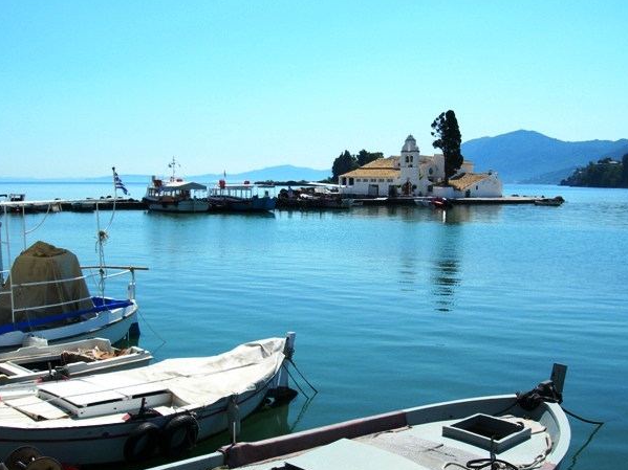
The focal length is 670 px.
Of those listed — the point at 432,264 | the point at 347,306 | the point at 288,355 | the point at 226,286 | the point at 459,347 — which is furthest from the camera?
the point at 432,264

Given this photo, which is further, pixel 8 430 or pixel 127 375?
pixel 127 375

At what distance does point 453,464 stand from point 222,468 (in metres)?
3.23

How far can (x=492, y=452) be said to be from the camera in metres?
9.90

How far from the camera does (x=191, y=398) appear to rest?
12544mm

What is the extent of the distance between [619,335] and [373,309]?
8.63m

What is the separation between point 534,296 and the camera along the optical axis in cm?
2923

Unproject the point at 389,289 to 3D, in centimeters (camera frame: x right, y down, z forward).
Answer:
(348, 252, 3080)

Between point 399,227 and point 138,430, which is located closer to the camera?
point 138,430

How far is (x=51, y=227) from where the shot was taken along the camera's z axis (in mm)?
73609

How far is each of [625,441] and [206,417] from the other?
27.8ft

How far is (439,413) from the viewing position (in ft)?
38.2

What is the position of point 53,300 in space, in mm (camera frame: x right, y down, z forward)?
(-6972, 1773, 17907)

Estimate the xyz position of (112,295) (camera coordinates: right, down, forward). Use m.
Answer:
(-8.66, 2.62, 28.73)

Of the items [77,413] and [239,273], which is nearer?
[77,413]

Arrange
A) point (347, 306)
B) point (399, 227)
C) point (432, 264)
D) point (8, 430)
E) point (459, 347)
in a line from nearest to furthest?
point (8, 430)
point (459, 347)
point (347, 306)
point (432, 264)
point (399, 227)

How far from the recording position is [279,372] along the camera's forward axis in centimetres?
1515

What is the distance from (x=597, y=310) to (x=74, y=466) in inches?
850

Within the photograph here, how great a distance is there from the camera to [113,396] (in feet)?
38.3

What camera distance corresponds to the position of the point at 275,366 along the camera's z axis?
14.7 metres

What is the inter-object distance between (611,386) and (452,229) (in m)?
51.9

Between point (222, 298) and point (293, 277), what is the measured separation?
674 centimetres

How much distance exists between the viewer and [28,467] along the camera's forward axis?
949 cm
